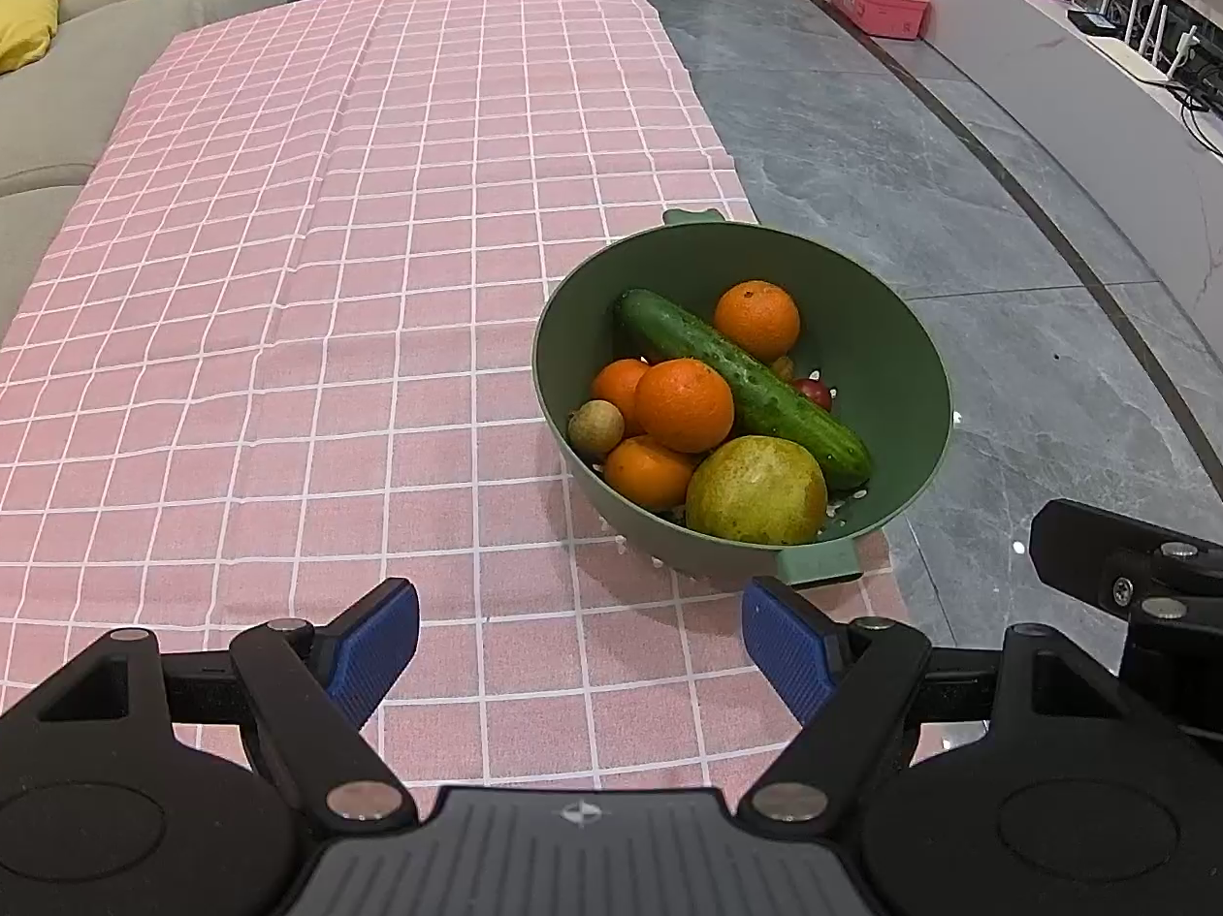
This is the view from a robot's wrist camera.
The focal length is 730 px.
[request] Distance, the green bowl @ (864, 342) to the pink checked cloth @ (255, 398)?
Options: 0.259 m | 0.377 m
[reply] 0.377 m
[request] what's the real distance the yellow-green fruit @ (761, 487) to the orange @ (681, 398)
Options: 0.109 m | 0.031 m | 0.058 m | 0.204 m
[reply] 0.058 m
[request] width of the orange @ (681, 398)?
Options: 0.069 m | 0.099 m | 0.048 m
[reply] 0.048 m
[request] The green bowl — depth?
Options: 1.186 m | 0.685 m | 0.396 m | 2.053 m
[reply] 0.396 m
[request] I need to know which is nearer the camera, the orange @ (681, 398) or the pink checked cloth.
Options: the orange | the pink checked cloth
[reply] the orange
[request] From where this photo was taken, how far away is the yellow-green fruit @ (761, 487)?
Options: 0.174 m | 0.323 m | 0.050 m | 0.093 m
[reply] 0.323 m
